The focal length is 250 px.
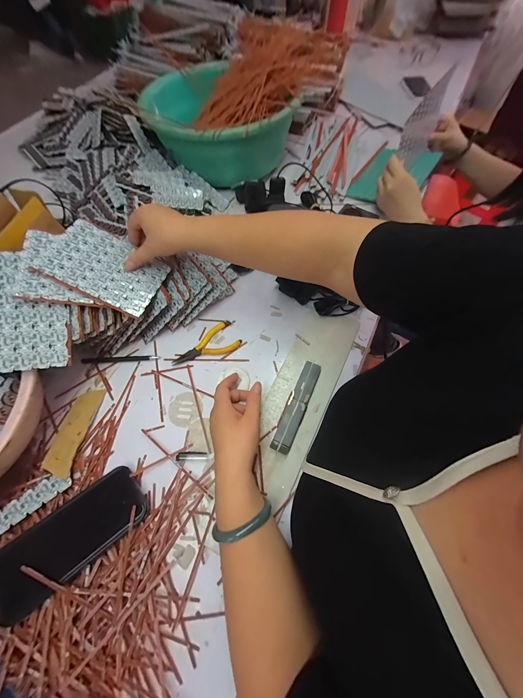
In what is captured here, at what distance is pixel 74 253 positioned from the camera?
1.203ft

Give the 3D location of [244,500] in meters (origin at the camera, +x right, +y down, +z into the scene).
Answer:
(-0.019, 0.166, 0.272)

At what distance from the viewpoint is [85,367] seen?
43.4cm

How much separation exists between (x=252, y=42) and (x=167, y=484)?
3.638 ft

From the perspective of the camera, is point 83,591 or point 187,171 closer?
point 83,591

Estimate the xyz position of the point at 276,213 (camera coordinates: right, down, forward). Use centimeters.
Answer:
(1.9, -17.5, 32.0)

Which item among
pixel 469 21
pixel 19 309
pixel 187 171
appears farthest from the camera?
pixel 469 21

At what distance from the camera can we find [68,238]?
0.37m

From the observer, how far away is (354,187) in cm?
60.0

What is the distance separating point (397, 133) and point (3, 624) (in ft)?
4.09

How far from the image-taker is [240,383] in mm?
410

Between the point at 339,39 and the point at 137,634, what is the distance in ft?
4.13

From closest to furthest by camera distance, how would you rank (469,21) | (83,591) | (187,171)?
(83,591)
(187,171)
(469,21)

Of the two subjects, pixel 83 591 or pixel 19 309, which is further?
pixel 19 309

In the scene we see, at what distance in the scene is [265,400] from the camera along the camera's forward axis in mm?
389

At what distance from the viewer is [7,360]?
313 mm

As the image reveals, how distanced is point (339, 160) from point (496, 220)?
15.11 inches

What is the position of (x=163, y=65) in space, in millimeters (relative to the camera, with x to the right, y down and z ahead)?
(-333, -965, 842)

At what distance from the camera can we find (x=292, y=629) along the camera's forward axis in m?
0.23

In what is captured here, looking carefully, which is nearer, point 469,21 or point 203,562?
point 203,562

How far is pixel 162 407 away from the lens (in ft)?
1.31

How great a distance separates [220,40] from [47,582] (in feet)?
4.23

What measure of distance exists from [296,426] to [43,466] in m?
0.36
